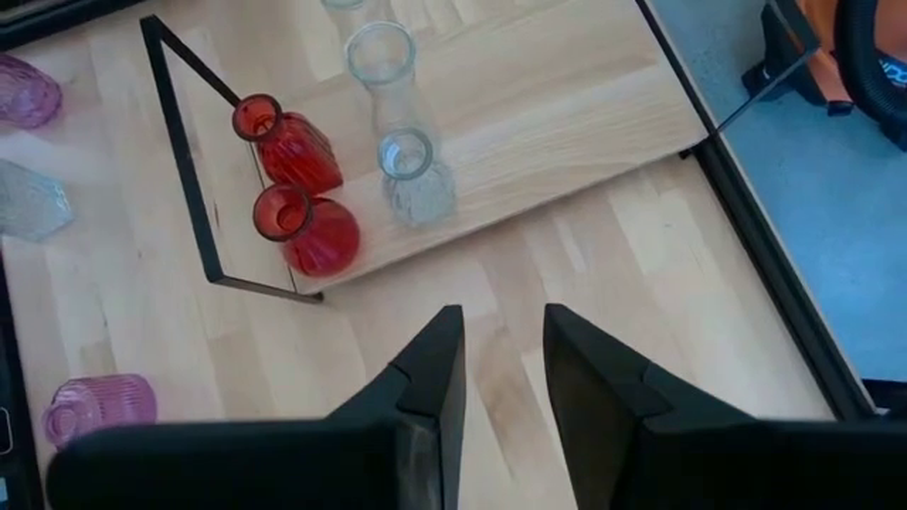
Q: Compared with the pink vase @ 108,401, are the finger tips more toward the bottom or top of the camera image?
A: Top.
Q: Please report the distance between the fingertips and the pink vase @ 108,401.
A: Approximately 0.432 m.
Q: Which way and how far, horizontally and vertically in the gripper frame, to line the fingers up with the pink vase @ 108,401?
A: Left 0.308 m / down 0.201 m.
